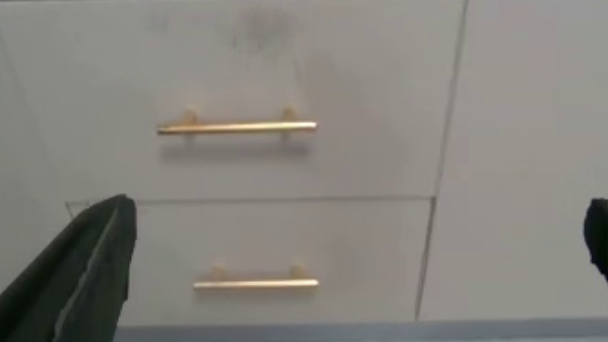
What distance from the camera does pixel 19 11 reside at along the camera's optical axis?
506 mm

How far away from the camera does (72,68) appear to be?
53.7cm

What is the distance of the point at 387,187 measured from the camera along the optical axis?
61.8cm

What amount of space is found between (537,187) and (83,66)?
1.489 feet

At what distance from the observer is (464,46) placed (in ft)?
1.712

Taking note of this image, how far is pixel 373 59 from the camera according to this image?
0.529m

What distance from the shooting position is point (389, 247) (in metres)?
0.671

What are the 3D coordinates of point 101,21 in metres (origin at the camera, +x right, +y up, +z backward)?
(-0.165, 0.121, -0.510)

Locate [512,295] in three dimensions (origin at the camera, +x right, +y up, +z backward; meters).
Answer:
(0.257, -0.153, -0.721)

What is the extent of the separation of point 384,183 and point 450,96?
11.4cm

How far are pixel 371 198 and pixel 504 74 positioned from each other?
0.180 meters

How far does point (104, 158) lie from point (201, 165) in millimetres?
94

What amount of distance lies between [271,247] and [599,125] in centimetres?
35.8

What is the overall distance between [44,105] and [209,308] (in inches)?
12.28

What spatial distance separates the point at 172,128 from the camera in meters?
0.558

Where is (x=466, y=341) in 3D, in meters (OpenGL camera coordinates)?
(0.232, -0.241, -0.828)

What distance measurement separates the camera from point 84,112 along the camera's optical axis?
22.23 inches

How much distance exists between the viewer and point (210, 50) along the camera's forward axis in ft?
1.723
